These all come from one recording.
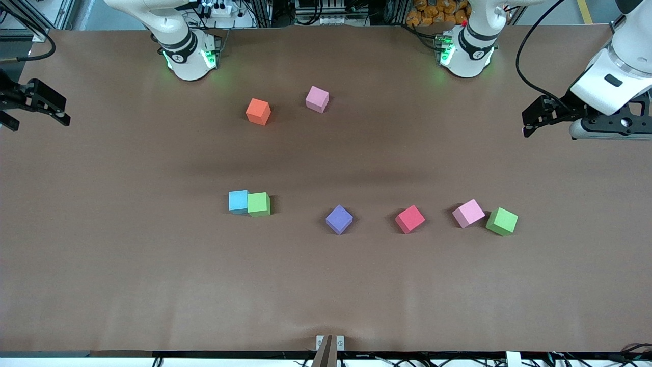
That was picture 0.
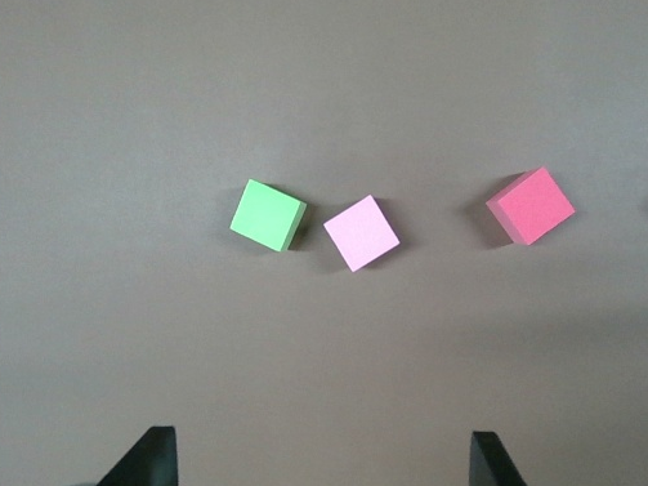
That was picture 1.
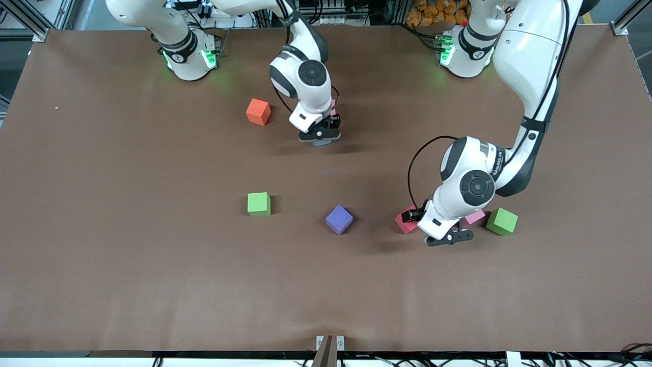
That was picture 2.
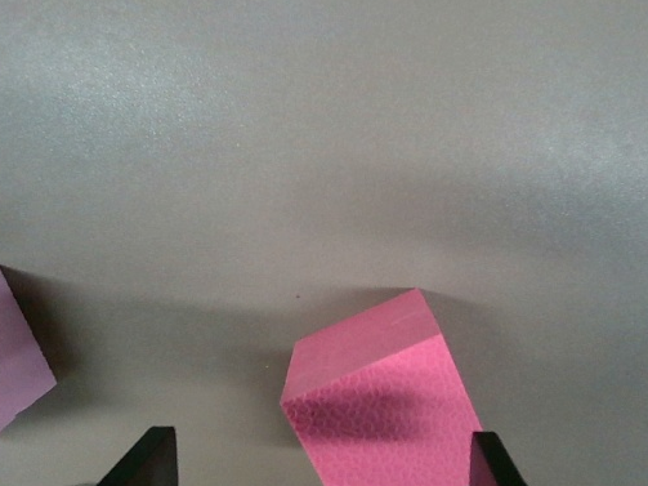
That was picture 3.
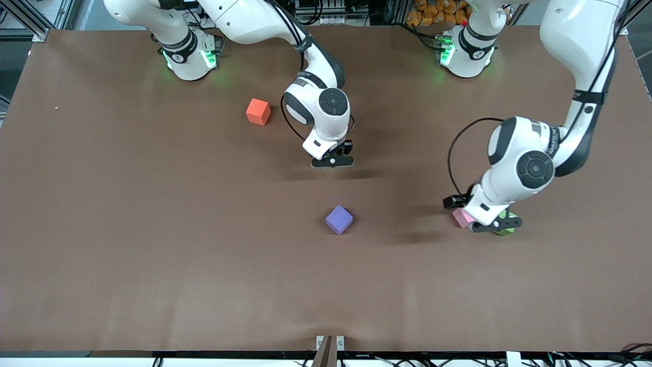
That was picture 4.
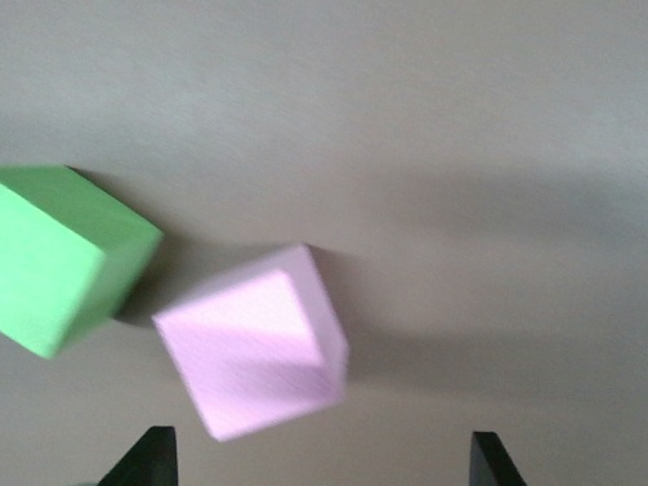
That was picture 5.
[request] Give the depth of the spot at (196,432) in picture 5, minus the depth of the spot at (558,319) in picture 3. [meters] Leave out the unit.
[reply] 0.066
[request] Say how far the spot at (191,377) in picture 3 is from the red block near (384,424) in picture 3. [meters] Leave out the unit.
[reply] 0.104
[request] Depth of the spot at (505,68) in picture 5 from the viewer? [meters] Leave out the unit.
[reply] 0.237
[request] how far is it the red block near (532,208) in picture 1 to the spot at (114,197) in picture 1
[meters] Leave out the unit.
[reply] 0.485
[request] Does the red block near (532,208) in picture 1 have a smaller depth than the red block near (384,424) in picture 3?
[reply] no
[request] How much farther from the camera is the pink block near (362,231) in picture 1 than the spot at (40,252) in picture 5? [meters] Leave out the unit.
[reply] 0.322
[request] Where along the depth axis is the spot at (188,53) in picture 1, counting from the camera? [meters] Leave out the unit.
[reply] 0.604
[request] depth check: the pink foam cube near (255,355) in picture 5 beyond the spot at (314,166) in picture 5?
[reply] no
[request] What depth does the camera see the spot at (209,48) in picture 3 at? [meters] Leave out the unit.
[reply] 0.207
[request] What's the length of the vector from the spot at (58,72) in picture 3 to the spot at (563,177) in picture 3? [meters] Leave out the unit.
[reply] 0.215
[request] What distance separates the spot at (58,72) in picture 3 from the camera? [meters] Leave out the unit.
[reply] 0.211
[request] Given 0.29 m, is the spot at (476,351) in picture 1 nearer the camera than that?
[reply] no
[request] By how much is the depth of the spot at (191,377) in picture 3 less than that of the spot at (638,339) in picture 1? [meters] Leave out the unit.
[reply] 0.334
